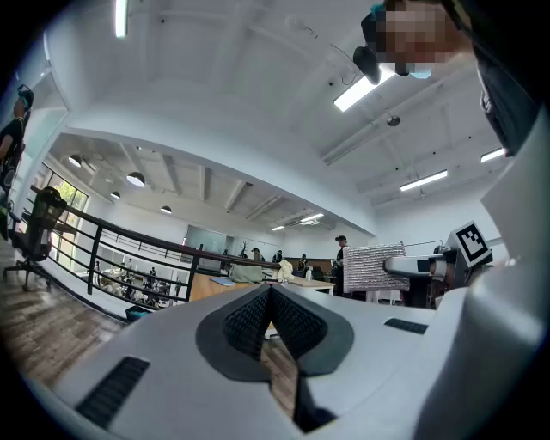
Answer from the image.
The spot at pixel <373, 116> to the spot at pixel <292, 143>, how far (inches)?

My estimate is 66.8 inches.

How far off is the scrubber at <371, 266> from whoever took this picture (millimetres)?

It's 193 millimetres away.

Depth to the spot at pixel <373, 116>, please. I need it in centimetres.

Somewhere near 165.4 centimetres.

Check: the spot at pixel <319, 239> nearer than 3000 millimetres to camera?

Nope

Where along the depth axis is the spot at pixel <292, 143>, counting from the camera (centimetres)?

That's 238.4 centimetres.

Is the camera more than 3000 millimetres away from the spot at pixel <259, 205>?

Yep

